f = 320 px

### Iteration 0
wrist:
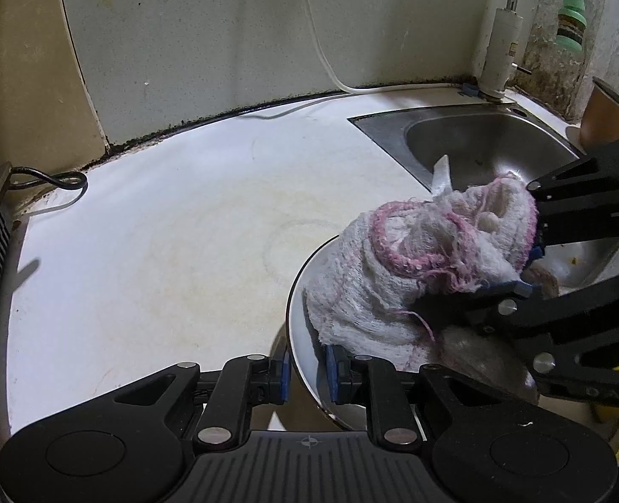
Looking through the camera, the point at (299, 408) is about 0.175 meters away.
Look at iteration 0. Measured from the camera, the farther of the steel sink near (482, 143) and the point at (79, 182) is the steel sink near (482, 143).

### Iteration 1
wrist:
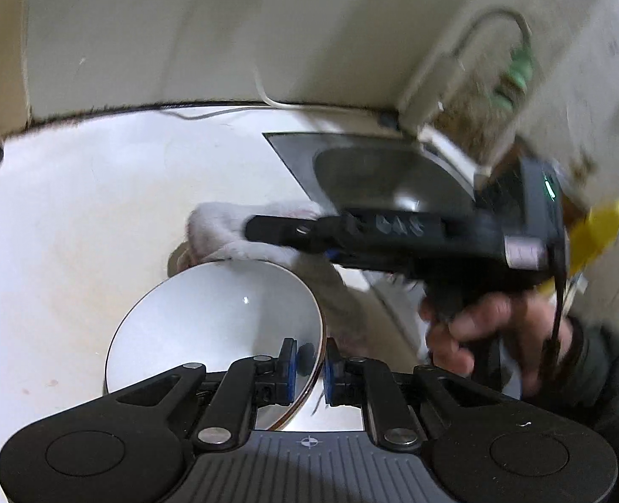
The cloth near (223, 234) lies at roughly 0.201 meters from the camera.
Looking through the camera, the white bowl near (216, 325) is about 0.178 meters away.
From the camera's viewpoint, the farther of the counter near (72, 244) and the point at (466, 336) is the counter near (72, 244).
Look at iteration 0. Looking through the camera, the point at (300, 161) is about 0.331 meters away.
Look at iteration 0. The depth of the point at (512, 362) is 0.108 meters.
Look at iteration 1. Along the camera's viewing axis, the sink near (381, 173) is 0.482 meters out.
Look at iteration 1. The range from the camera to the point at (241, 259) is 0.182 meters.
